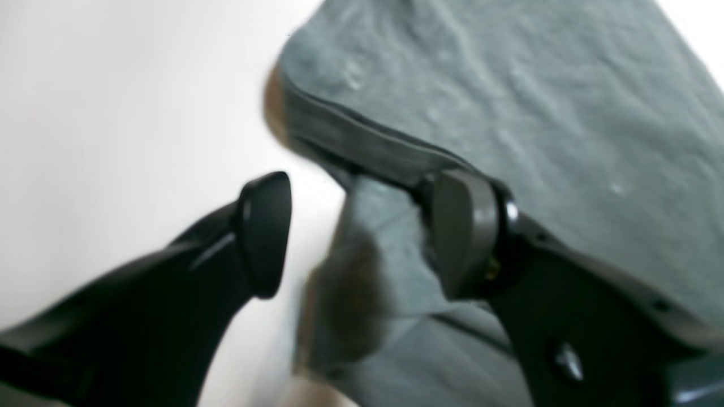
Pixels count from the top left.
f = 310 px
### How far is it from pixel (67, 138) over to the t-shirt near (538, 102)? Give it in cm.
Around 27.9 cm.

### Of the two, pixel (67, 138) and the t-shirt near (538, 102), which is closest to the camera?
Pixel (67, 138) is closer.

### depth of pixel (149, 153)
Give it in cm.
Maybe 16.2 cm.

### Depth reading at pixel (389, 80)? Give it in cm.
It's 19.1 cm away.

